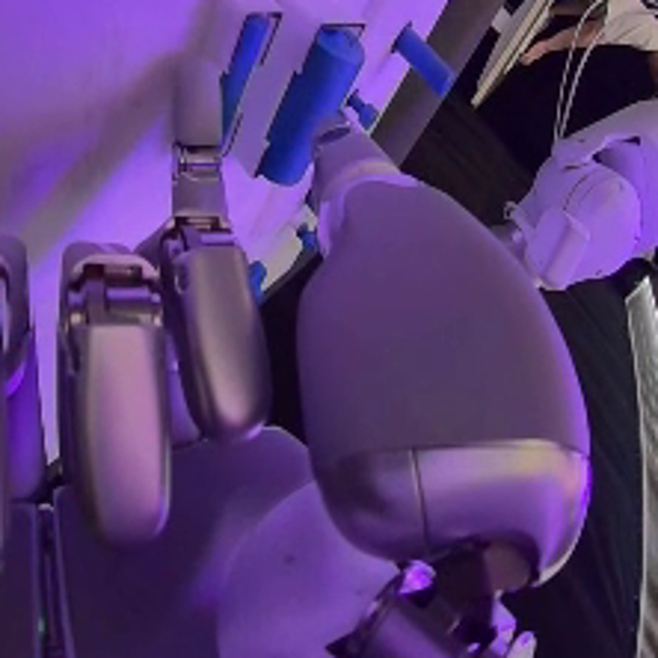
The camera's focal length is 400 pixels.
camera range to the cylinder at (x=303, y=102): 14.1 cm
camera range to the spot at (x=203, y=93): 10.7 cm
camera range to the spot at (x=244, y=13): 9.8 cm
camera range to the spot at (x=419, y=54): 22.2 cm
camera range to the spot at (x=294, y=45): 12.3 cm
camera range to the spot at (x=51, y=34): 6.5 cm
